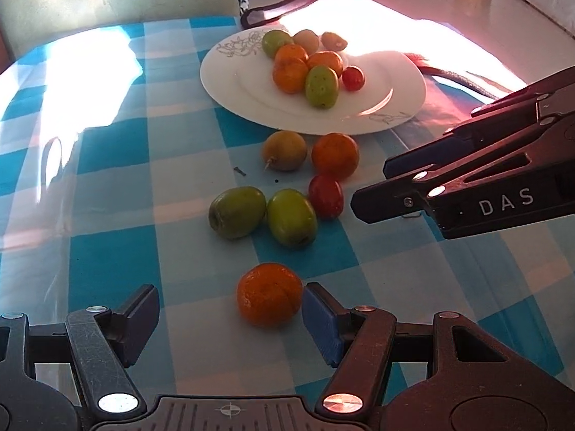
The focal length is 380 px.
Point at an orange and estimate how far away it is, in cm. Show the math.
Position in the image: (269, 293)
Edges: (269, 262), (269, 327)
Size in pixels = 327 − 262 = 65 px
Real size ≈ 3.2 cm
Depth = focal length × real size / size in pixels = 380 × 3.2 / 65 = 18.7 cm
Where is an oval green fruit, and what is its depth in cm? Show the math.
Position in the image: (235, 214)
Edges: (210, 226), (265, 198)
Size in pixels = √((265 − 210)² + (226 − 198)²) = 62 px
Real size ≈ 3.5 cm
Depth = focal length × real size / size in pixels = 380 × 3.5 / 62 = 21.5 cm
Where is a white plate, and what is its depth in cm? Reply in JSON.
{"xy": [235, 73], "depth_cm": 33.5}
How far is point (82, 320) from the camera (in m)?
0.092
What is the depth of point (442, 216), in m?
0.131
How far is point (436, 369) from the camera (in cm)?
6.4
